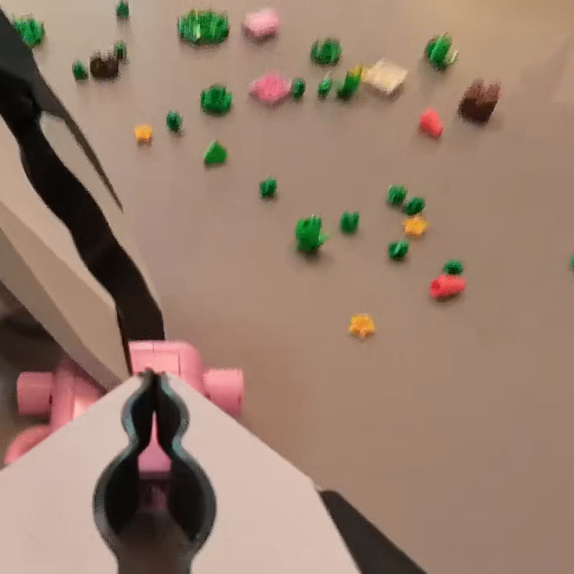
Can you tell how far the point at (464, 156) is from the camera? 31.7 cm
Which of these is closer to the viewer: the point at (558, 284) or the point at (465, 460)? the point at (465, 460)
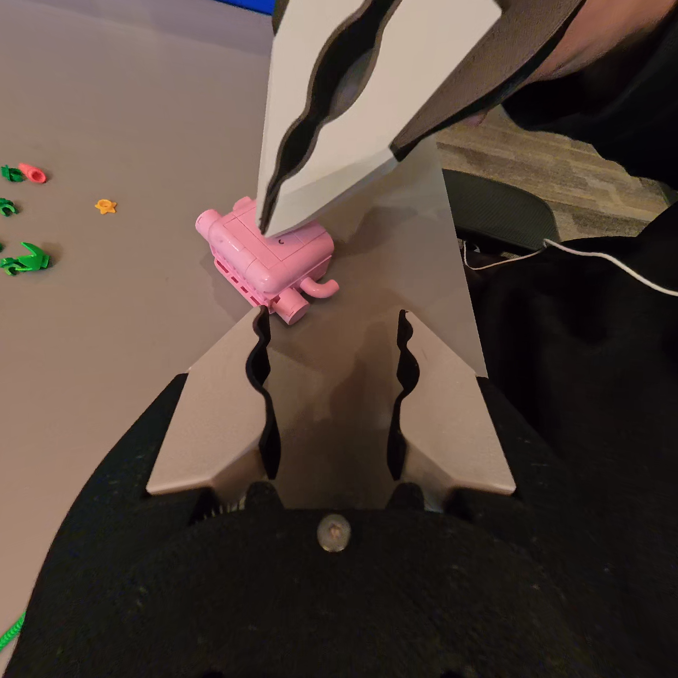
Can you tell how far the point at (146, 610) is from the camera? 4.1 cm
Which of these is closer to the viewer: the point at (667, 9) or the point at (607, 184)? the point at (667, 9)
